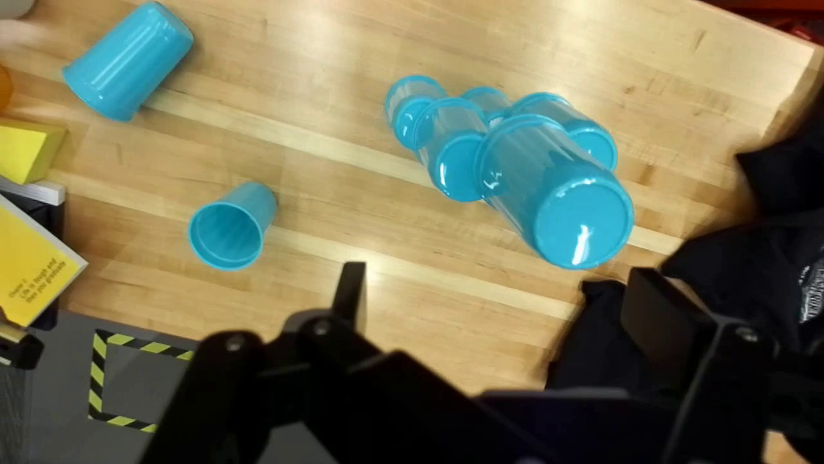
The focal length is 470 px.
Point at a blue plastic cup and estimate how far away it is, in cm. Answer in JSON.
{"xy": [124, 66], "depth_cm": 47.2}
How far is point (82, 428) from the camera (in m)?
2.02
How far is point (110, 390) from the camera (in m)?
1.95
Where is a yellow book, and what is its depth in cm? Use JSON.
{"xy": [41, 265], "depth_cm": 55.6}
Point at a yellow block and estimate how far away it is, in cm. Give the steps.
Location: (29, 140)
Edges: (24, 183), (33, 123)
Span in pixels = √((33 − 24)² + (183 − 123)²) = 61 px
Real span ≈ 6.9 cm
Depth = focal length × real span ÷ span in pixels = 470 × 6.9 ÷ 61 = 53.2 cm
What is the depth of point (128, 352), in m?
1.88
